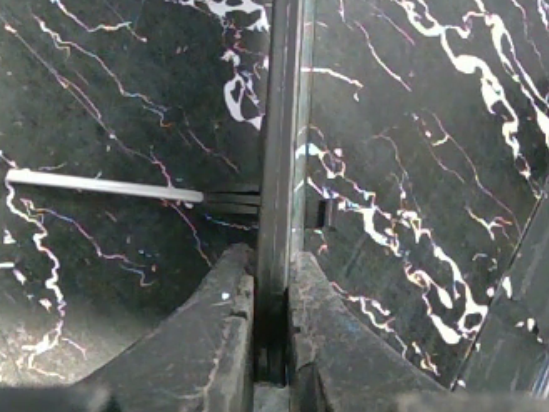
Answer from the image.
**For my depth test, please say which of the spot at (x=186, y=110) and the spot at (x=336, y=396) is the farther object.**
the spot at (x=186, y=110)

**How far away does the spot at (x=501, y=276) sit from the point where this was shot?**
45.4 cm

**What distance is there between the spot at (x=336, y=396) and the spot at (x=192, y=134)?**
26.6 cm

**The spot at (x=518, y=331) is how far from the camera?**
45.8 cm

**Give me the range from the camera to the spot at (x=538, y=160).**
49.1 cm

